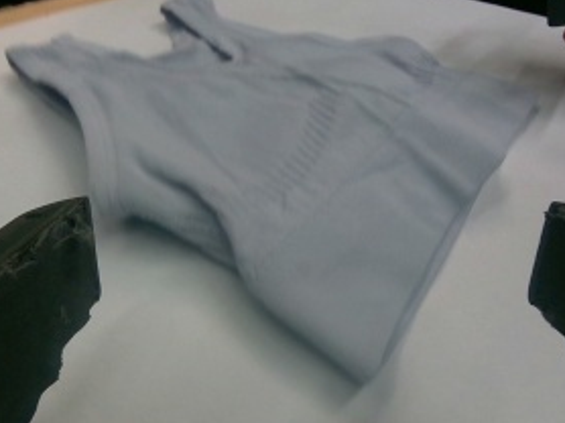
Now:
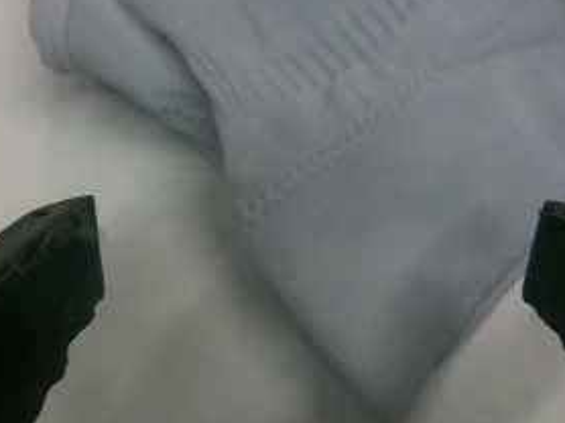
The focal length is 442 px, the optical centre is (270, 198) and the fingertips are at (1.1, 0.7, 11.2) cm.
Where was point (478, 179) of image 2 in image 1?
[381, 239]
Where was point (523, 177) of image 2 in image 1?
[406, 237]
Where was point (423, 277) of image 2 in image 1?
[365, 298]
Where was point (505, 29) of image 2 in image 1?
[371, 161]
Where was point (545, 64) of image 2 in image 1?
[399, 176]
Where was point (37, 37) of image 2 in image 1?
[97, 196]
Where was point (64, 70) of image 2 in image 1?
[113, 215]
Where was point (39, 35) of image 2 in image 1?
[99, 195]
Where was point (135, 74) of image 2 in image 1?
[164, 208]
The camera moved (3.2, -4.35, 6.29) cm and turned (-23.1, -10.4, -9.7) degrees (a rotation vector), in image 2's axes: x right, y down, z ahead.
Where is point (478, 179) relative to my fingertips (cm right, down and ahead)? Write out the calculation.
Match in image 1: (381, 239)
Lens distortion: small
With the camera's turn undone = (381, 239) rotated by (23.1, 10.4, 9.7) degrees = (485, 81)
Parallax in y = 81 − 179 = -98 px
Pixels from centre = 81 − 198 = -117 px
Depth = (focal length × move down − pixels from centre × move ahead) / parallax = (442 × (-4.35) − (-117) × 6.29) / (-98) = (-1922.7 − (-735.93)) / (-98) = -1186.77 / (-98) = 12.1 cm
Right of the camera = (x − centre x) × depth / focal length = (478 − 270) × 12.1 / 442 = 5.7 cm
Down from the camera = (y − centre y) × depth / focal length = (179 − 198) × 12.1 / 442 = -0.5 cm
Offset = (right, down, depth) − fingertips = (5.7, -0.5, 12.1) − (1.1, 0.7, 11.2) = (4.6, -1.2, 0.9) cm
Between the fingers? maybe
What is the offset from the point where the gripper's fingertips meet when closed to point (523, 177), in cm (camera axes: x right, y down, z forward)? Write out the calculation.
Match in image 1: (406, 237)
Lens distortion: small
With the camera's turn undone = (406, 237) rotated by (23.1, 10.4, 9.7) degrees = (514, 84)
Parallax in y = 84 − 177 = -93 px
Pixels from centre = 84 − 198 = -114 px
Depth = (focal length × move down − pixels from centre × move ahead) / parallax = (442 × (-4.35) − (-114) × 6.29) / (-93) = (-1922.7 − (-717.06)) / (-93) = -1205.64 / (-93) = 13.0 cm
Right of the camera = (x − centre x) × depth / focal length = (523 − 270) × 13.0 / 442 = 7.4 cm
Down from the camera = (y − centre y) × depth / focal length = (177 − 198) × 13.0 / 442 = -0.6 cm
Offset = (right, down, depth) − fingertips = (7.4, -0.6, 13.0) − (1.1, 0.7, 11.2) = (6.3, -1.3, 1.8) cm
Between the fingers? no
